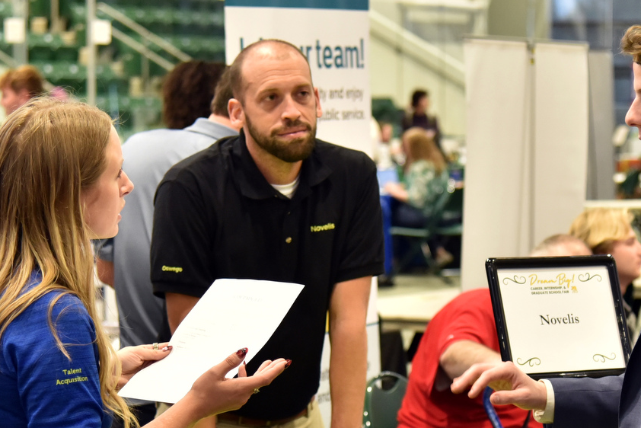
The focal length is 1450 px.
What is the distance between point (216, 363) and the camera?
2106 mm

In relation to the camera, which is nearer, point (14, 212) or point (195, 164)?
point (14, 212)

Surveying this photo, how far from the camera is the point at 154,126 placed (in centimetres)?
1243

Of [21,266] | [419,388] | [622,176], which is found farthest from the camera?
[622,176]

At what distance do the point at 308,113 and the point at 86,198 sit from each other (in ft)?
4.18

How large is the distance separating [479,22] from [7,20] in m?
6.42

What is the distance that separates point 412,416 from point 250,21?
58.7 inches

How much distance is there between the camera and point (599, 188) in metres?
8.37

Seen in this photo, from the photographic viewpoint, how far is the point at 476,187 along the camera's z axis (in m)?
5.92

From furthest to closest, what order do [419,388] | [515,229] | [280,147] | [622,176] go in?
1. [622,176]
2. [515,229]
3. [419,388]
4. [280,147]

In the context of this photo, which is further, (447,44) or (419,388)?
(447,44)

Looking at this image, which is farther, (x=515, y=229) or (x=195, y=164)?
(x=515, y=229)

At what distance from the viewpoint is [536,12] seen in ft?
50.1

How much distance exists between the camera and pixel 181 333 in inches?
89.9

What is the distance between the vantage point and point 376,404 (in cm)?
446

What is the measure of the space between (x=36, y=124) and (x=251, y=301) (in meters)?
0.60

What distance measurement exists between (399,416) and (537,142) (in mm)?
2495

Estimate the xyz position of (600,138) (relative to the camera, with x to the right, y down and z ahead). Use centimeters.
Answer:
(163, -44, 843)

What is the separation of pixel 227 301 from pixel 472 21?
1470cm

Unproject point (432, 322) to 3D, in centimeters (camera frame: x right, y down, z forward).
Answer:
(30, 29, 382)

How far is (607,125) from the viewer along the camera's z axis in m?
8.54

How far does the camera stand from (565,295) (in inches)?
99.7

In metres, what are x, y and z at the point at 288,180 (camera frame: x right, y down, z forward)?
(-0.07, -0.07, 3.13)
